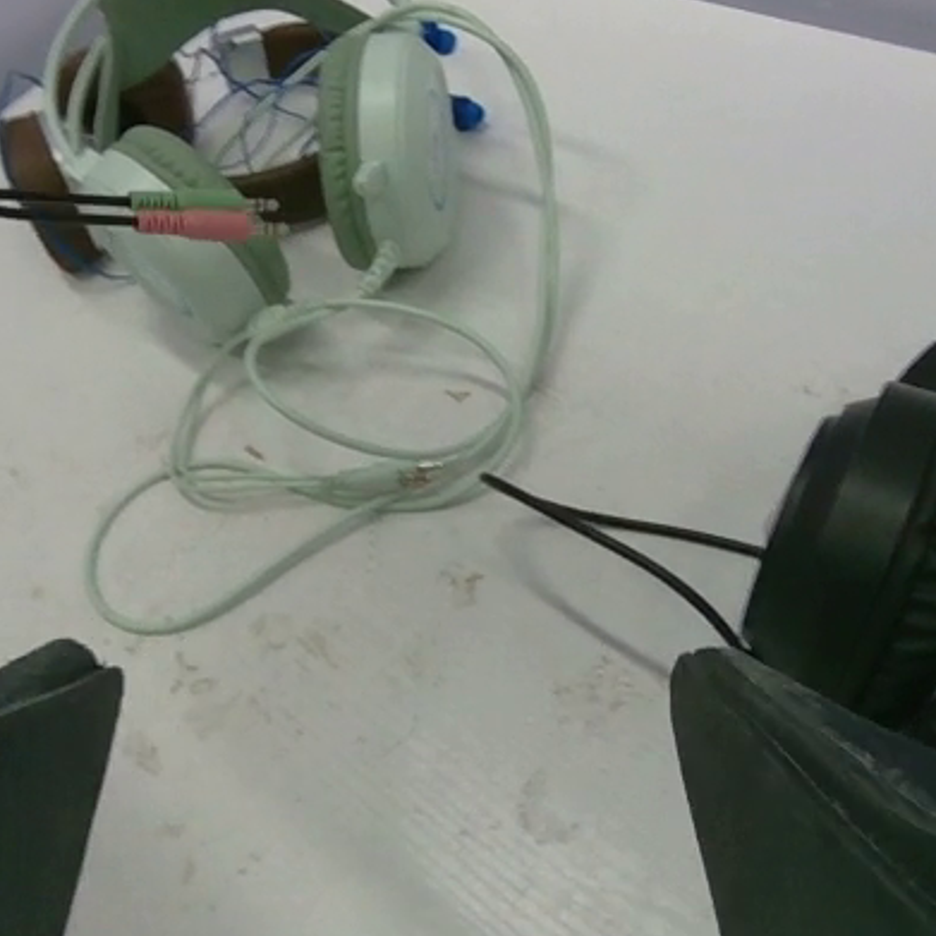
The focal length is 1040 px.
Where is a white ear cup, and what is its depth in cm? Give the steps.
Location: (408, 144)
Edge pixels: (404, 32), (404, 266)
Span in pixels = 266 - 32 = 234 px
True span ≈ 9.6 cm
Depth = focal length * true span / span in pixels = 1040 * 9.6 / 234 = 42.7 cm
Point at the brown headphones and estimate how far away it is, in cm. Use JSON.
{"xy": [154, 99], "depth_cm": 55.6}
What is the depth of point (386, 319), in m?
0.484
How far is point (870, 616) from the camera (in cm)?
25.4
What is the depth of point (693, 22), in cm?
54.9
